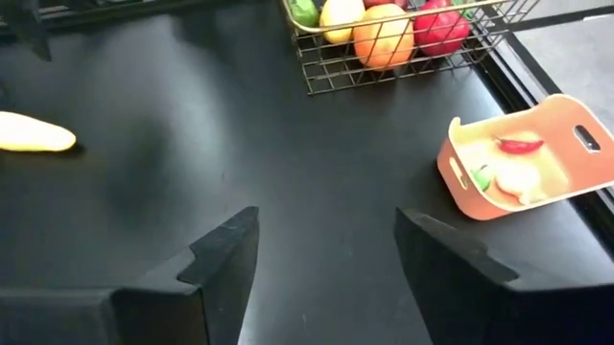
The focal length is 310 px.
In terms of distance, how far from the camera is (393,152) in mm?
355

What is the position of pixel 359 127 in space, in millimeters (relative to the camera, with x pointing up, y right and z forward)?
(50, 64, 369)

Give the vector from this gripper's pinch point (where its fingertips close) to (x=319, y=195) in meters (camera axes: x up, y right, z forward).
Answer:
(-0.008, 0.005, 0.220)

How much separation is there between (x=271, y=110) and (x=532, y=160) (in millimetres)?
305

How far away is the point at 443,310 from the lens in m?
0.077

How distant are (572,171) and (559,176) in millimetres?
12

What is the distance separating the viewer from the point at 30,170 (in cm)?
33.6

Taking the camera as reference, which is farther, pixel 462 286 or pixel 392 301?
pixel 392 301

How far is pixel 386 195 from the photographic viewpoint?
1.084ft

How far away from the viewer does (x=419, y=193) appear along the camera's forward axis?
1.091 ft

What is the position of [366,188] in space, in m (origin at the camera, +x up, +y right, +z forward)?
(-0.020, 0.066, 0.334)

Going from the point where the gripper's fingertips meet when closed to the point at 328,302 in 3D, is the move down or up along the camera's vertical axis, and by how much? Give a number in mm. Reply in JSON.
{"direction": "down", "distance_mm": 101}

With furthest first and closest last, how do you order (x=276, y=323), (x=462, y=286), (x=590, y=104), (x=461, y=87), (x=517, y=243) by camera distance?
(x=590, y=104), (x=461, y=87), (x=517, y=243), (x=276, y=323), (x=462, y=286)

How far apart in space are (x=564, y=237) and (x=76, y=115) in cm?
55.6

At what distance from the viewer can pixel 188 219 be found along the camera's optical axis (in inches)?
12.35

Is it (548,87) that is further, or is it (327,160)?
(548,87)

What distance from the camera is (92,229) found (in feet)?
1.008

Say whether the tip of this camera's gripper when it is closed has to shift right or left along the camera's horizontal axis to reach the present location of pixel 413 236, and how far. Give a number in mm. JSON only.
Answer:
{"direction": "right", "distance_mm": 21}

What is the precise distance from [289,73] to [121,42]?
0.784 feet

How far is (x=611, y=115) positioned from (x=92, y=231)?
1.994 m

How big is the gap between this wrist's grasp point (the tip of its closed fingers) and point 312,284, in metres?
0.199

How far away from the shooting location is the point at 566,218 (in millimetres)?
322

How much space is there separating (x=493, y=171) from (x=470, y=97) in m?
0.109

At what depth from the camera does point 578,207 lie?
0.327 m

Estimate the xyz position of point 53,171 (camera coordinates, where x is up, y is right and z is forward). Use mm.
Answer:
(-1, -274, 336)

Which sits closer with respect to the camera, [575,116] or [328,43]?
[575,116]

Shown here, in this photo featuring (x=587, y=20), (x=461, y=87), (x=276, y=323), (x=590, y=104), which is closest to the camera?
(x=276, y=323)
